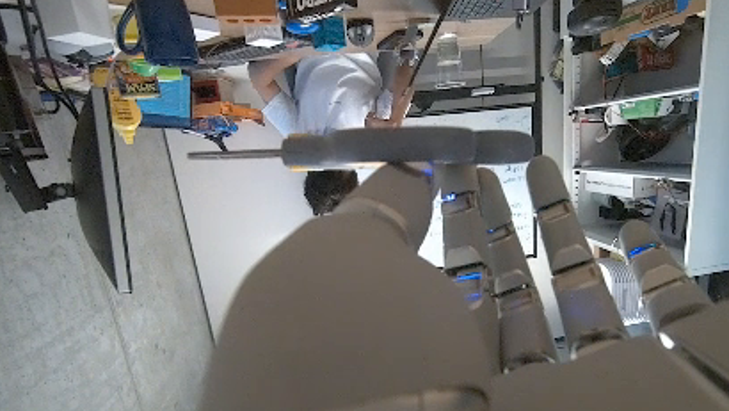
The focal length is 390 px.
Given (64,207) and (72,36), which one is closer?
(72,36)

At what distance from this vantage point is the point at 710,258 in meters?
1.287

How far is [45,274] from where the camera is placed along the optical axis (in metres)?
1.380

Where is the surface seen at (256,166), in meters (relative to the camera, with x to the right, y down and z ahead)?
(-0.579, -0.184, 2.379)

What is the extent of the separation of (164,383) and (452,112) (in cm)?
184.8

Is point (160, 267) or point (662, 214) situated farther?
point (160, 267)

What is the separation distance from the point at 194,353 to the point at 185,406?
268mm

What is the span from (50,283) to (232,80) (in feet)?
3.810

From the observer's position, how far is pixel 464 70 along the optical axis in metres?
2.228

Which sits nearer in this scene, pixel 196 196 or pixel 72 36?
pixel 72 36

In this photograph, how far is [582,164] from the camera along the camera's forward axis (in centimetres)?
219.0

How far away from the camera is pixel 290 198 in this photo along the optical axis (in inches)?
94.17

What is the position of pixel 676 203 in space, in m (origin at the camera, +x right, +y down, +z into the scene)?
(1.352, -0.014, 1.538)

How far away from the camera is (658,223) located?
1637mm

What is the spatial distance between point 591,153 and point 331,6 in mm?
1964

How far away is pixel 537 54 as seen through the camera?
215.9 cm

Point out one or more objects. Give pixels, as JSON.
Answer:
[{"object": "blades", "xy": [368, 145]}]

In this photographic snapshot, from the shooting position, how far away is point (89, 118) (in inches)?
35.24
